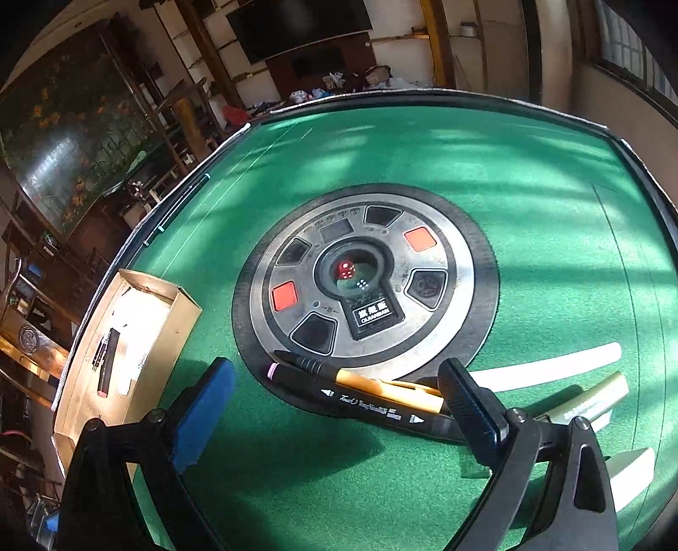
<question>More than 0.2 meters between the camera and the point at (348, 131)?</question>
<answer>yes</answer>
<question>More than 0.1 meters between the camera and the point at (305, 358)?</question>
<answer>yes</answer>
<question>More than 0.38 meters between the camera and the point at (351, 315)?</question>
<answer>no</answer>
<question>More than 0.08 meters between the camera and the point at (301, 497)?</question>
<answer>yes</answer>
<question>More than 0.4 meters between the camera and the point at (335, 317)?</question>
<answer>no</answer>
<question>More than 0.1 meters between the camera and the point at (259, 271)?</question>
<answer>yes</answer>
